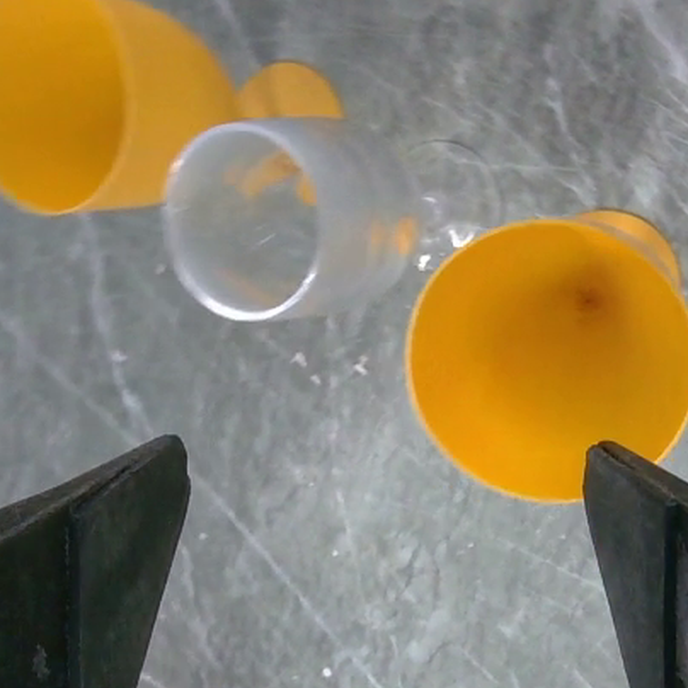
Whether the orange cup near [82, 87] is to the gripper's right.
Nope.

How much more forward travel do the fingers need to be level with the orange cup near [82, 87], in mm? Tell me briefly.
178 mm in the pointing direction.

